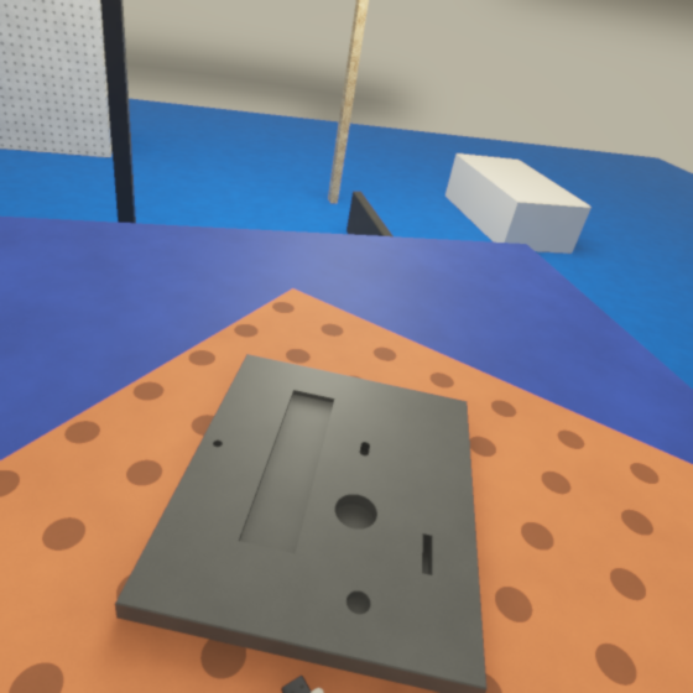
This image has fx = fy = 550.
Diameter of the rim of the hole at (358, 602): 0.4 inches
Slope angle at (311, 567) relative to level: 0°
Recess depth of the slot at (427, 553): 0.3 inches
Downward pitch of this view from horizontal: 34°
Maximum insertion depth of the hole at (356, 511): 0.3 inches
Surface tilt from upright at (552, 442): 90°
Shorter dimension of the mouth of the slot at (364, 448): 0.2 inches
